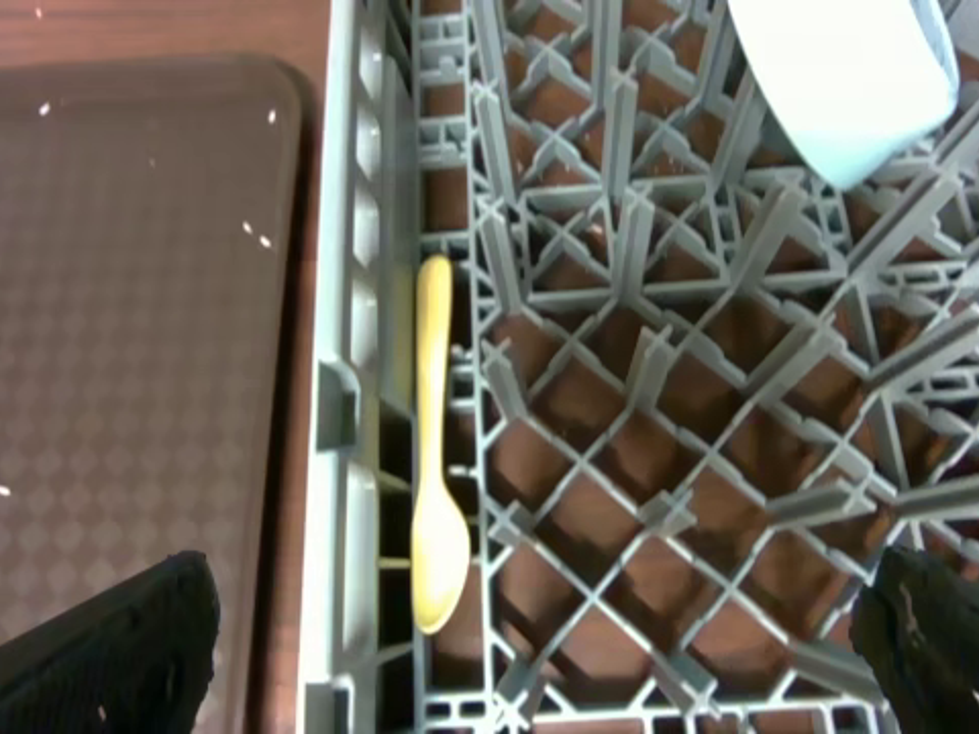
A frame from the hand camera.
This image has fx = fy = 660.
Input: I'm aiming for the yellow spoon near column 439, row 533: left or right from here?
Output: Left.
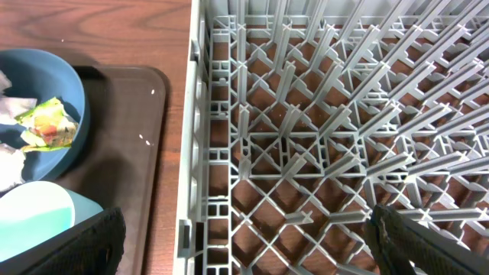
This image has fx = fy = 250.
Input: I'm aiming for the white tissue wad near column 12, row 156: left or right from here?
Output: Left.
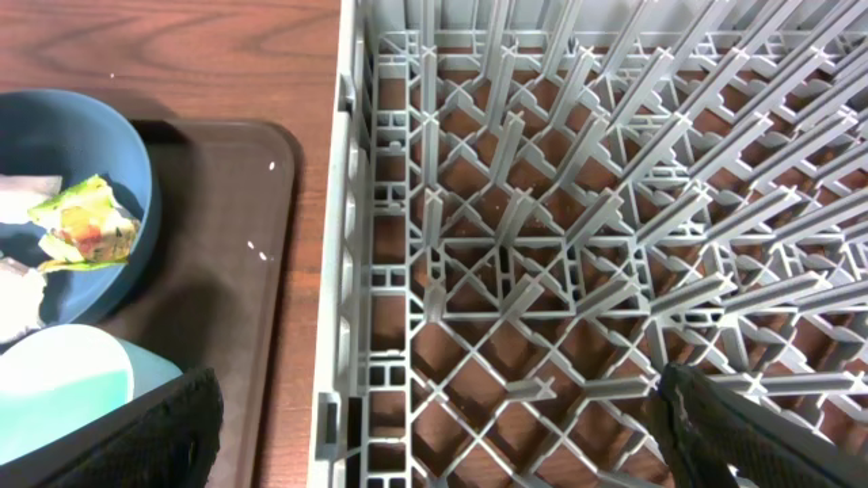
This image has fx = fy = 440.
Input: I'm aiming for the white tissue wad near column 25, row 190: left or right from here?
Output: Left.
